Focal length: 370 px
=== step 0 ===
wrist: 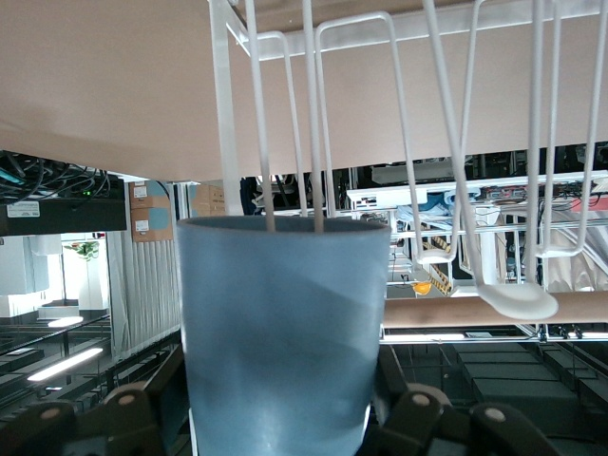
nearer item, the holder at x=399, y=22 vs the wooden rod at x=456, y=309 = the wooden rod
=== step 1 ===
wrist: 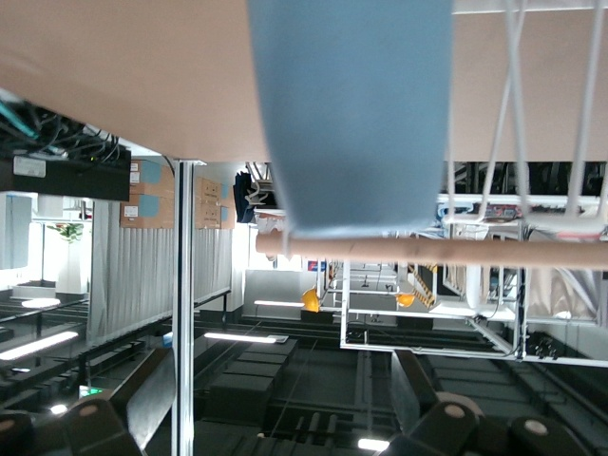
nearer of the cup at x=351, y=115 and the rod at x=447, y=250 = the cup
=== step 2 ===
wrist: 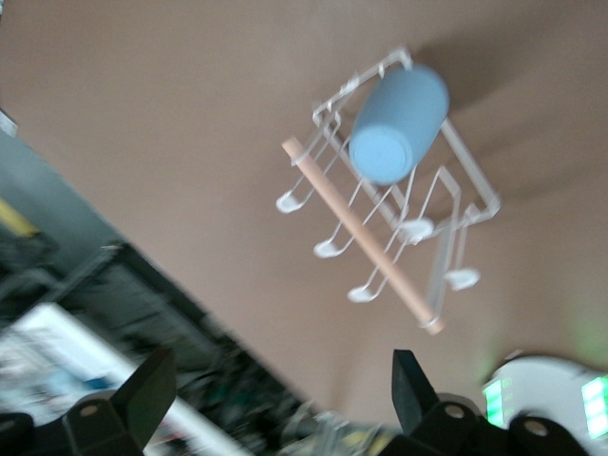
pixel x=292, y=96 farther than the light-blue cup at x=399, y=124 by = 0.188 meters
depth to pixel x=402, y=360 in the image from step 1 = 0.139 meters
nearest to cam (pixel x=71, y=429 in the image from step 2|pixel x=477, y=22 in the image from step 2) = pixel x=71, y=429 in the image from step 2
